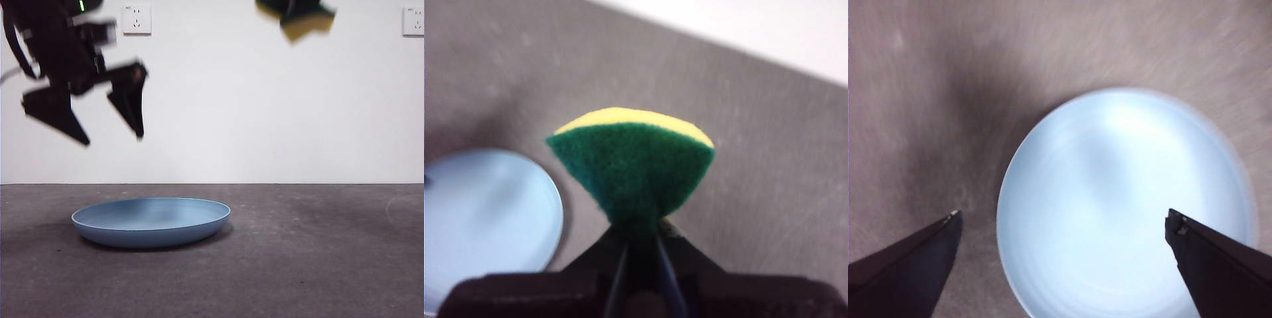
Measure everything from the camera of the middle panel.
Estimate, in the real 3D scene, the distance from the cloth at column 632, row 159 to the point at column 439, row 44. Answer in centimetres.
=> about 57.8 centimetres
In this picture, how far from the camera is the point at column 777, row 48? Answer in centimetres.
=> about 62.1 centimetres
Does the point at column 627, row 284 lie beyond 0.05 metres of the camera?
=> yep
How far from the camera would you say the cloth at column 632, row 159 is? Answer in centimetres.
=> about 9.6 centimetres
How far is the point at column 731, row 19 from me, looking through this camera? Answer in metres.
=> about 0.604 metres
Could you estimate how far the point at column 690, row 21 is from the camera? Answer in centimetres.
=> about 63.3 centimetres
